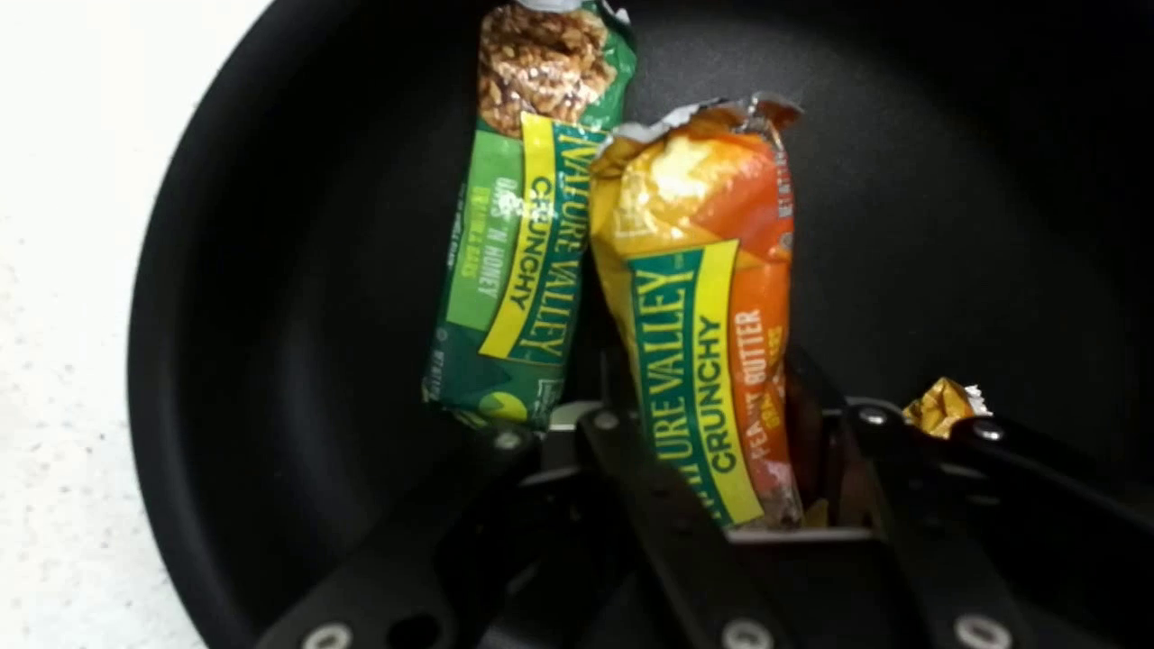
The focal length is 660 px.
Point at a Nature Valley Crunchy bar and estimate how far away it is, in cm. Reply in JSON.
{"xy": [691, 210], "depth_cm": 13.0}
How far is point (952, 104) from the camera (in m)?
0.18
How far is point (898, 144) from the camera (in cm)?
19.1
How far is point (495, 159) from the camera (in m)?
0.17
